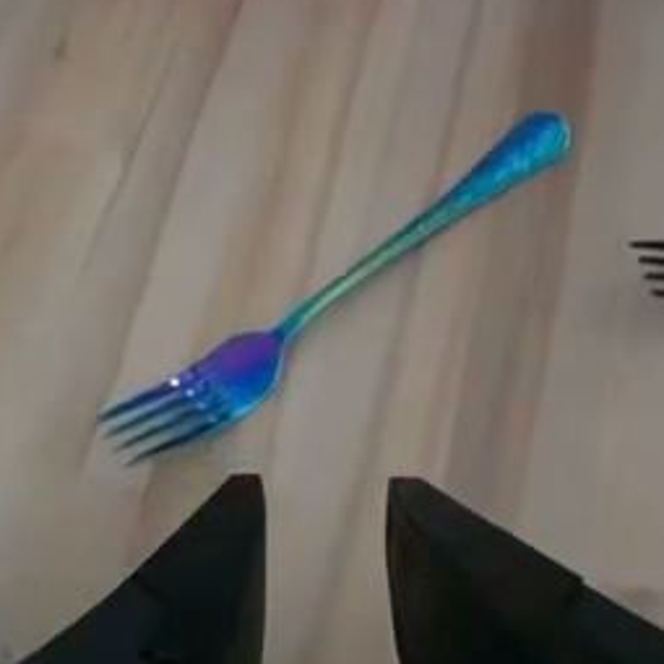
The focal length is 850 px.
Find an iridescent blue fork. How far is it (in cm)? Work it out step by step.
Pixel: (329, 292)
Endpoints: (123, 449), (568, 140)
Span in pixels = sqrt((568 - 123)^2 + (449 - 140)^2) = 542 px
Physical span: about 19.7 cm
Depth = focal length * physical span / span in pixels = 850 * 19.7 / 542 = 30.9 cm
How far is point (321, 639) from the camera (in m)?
0.256
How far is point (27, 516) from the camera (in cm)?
27.4
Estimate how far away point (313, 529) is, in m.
0.268
